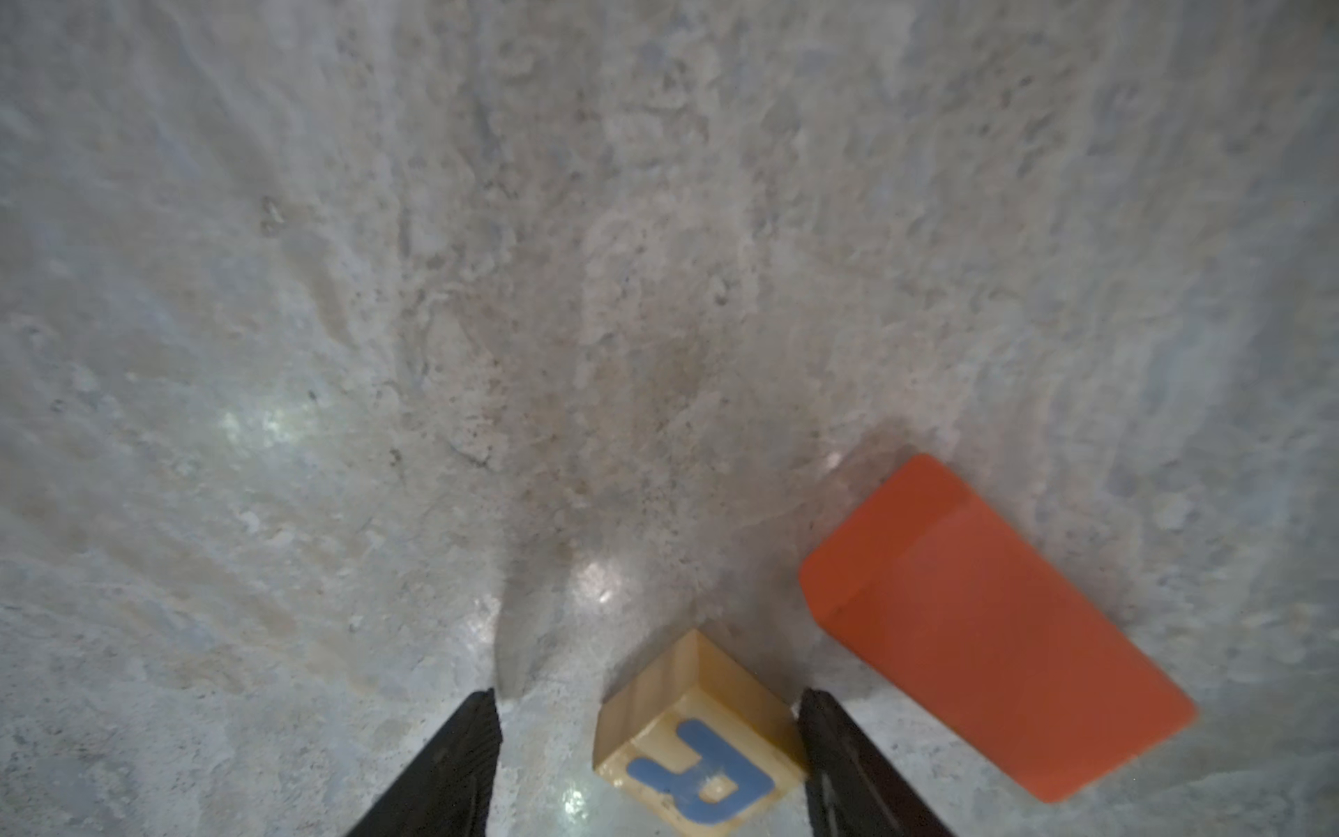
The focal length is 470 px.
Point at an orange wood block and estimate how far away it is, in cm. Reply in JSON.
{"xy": [927, 585], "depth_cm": 7.0}
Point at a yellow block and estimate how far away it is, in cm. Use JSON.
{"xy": [699, 745], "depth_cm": 8.5}
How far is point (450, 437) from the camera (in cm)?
8.3
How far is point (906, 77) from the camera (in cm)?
6.2
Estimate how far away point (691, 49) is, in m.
0.06
